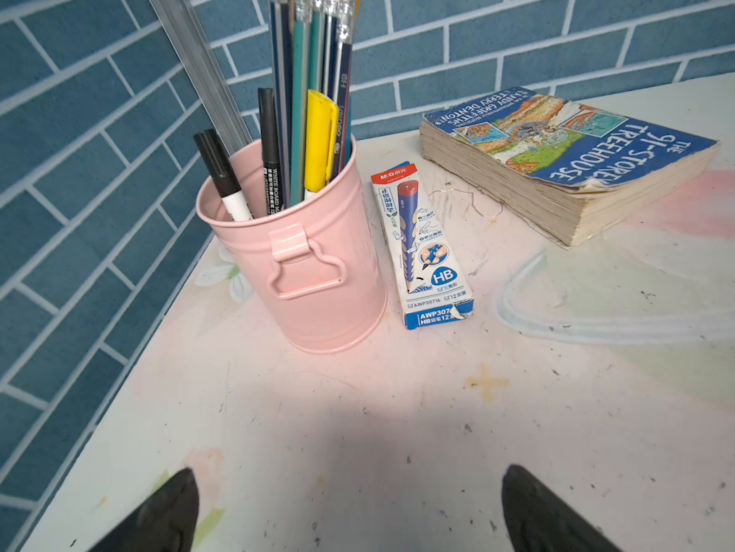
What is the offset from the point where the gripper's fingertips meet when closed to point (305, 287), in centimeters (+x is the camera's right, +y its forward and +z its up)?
(-3.0, 8.4, 4.9)

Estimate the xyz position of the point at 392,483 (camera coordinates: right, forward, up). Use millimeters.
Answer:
(13, 165, -107)

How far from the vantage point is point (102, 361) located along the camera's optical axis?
0.302 meters

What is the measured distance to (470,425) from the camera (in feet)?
0.582

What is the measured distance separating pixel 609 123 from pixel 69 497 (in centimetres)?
50.5

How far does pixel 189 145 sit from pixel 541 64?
466 mm

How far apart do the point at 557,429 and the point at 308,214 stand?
0.169 m

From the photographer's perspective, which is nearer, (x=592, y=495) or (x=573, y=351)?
(x=592, y=495)

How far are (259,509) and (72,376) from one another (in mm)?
247

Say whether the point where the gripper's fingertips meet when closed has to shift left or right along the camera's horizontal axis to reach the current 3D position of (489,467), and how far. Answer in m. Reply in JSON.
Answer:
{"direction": "right", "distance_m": 0.070}

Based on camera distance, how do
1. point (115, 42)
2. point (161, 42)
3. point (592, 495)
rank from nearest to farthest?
1. point (592, 495)
2. point (115, 42)
3. point (161, 42)

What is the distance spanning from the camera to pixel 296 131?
0.158 meters

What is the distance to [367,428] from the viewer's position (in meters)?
0.187

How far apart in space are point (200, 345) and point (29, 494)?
0.183 m

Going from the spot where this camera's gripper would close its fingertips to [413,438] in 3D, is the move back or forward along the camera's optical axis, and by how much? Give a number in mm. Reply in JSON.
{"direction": "forward", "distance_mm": 87}

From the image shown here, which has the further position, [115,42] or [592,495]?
[115,42]

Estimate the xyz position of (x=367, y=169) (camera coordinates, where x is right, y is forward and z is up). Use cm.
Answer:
(-0.2, 39.4, 12.3)

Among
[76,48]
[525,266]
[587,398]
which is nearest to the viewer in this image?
[587,398]

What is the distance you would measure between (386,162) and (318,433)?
309mm

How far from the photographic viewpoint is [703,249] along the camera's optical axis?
22.3 cm

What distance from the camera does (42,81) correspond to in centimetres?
26.9

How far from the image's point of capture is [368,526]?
15.5 centimetres

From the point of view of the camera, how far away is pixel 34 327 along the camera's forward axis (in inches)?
9.79

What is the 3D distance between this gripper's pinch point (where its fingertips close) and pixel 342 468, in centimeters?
9.7

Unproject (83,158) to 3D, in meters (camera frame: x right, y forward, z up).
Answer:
(-0.283, 0.298, 0.109)

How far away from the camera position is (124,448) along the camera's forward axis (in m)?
0.211

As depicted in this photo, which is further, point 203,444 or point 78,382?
point 78,382
